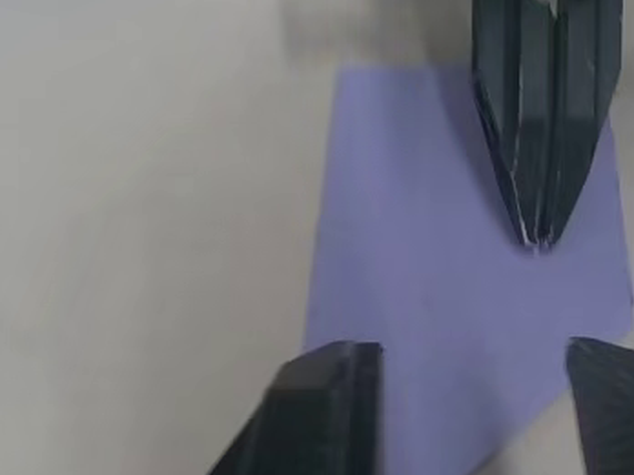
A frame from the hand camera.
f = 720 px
**Question:** How far does the spot at pixel (292,435) lie from the point of view of this shot, in mm? No need to be exact.
**Answer:** Around 68 mm.

**Question:** Depth reading at the spot at pixel (365,164), in mm? No need to be exact.
**Answer:** Around 177 mm.

**Question:** What's the depth of the spot at pixel (82,390) in this frame, in mm? No need to be exact.
**Answer:** Around 153 mm.

**Question:** Judging from the image, how far is the spot at pixel (292,435) from the spot at pixel (50,304), in mm? No need to be exact.
**Answer:** Around 112 mm.

**Question:** What distance separates the spot at pixel (50,304) from the camera, in mm? No need to be exact.
**Answer:** Around 165 mm.

**Question:** Does the spot at pixel (35,399) fall at a range of less than 90 mm from the camera?
**Answer:** No.

